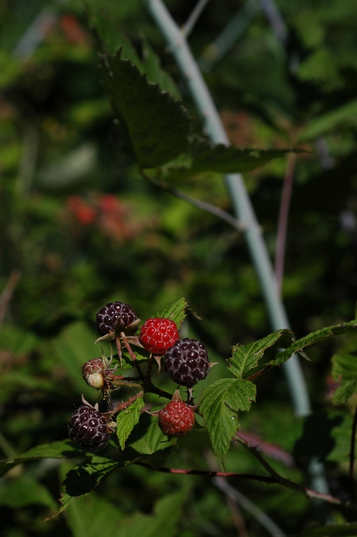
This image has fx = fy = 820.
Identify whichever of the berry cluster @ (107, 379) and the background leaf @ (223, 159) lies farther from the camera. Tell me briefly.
It would be the background leaf.
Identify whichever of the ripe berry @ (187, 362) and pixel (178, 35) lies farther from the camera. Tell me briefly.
It would be pixel (178, 35).
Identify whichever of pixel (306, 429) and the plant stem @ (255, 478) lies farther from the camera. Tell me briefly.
It would be pixel (306, 429).
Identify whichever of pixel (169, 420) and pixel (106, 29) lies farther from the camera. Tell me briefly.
It would be pixel (106, 29).
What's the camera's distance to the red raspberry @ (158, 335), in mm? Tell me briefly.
About 229 millimeters.
